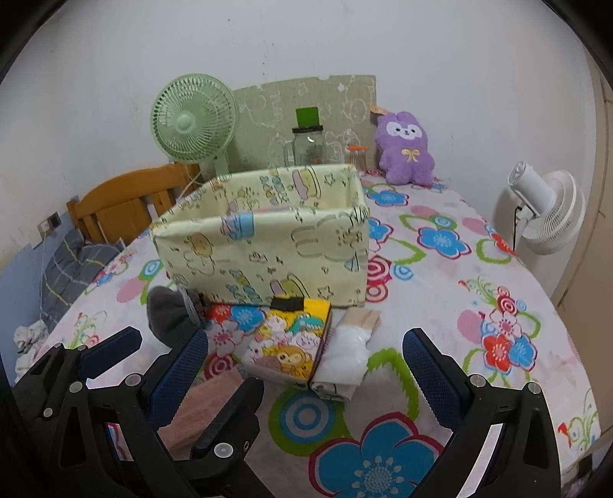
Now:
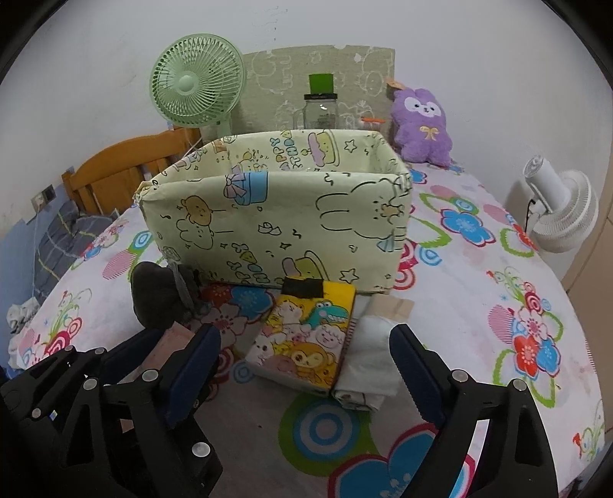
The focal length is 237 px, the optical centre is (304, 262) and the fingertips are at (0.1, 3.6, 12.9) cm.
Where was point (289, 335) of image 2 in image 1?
[275, 341]
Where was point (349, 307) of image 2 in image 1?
[325, 317]
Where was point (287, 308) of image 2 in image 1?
[275, 320]
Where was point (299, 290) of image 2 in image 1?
[284, 306]
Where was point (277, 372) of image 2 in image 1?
[266, 368]
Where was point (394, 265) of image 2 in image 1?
[362, 282]
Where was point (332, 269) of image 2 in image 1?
[311, 288]
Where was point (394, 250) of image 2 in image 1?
[359, 269]
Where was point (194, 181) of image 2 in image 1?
[197, 221]
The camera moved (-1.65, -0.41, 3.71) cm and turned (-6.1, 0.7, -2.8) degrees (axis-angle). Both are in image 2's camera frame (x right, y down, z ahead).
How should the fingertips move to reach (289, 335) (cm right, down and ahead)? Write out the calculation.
In image 1: (275, 341)
Lens distortion: small
With the camera's turn undone = (275, 341) rotated by (6.1, -0.7, 2.8) degrees = (270, 312)
Parallax in y = 312 - 335 = -23 px
Pixels from centre = 312 - 262 = 50 px
Depth = (focal length * move down - pixels from centre * move ahead) / parallax = (237 * (-0.41) - 50 * 3.71) / (-23) = (-97.17 - 185.5) / (-23) = -282.67 / (-23) = 12.3 cm
Right of the camera = (x - centre x) * depth / focal length = (289 - 304) * 12.3 / 237 = -0.8 cm
Down from the camera = (y - centre y) * depth / focal length = (335 - 262) * 12.3 / 237 = 3.8 cm
From the fingertips = (right, down, depth) - fingertips = (-0.8, 3.8, 12.3) - (0.1, 3.6, 12.9) = (-0.9, 0.2, -0.6) cm
Is that point where the fingertips would close? yes
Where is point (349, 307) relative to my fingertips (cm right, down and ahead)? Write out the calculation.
In image 1: (325, 317)
Lens distortion: small
With the camera's turn undone = (325, 317) rotated by (6.1, -0.7, 2.8) degrees = (320, 292)
Parallax in x = 320 - 349 = -29 px
Pixels from centre = 320 - 304 = 16 px
Depth = (focal length * move right - pixels from centre * move ahead) / parallax = (237 * (-1.65) - 16 * 3.71) / (-29) = (-391.05 - 59.36) / (-29) = -450.41 / (-29) = 15.5 cm
Right of the camera = (x - centre x) * depth / focal length = (349 - 304) * 15.5 / 237 = 2.9 cm
Down from the camera = (y - centre y) * depth / focal length = (307 - 262) * 15.5 / 237 = 2.9 cm
From the fingertips = (right, down, depth) - fingertips = (2.9, 2.9, 15.5) - (0.1, 3.6, 12.9) = (2.8, -0.7, 2.6) cm
Is that point where the fingertips would close? no
